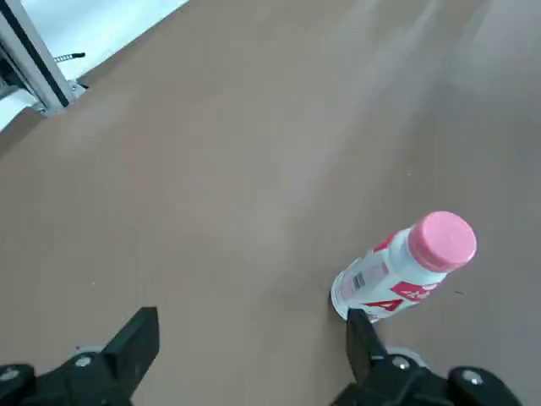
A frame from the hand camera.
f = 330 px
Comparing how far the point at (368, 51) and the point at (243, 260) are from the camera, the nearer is the point at (243, 260).
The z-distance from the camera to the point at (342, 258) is 42.0 centimeters.
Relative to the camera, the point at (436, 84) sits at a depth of 58.2 centimeters.
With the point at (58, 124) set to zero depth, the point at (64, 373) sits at -38.1 centimeters.
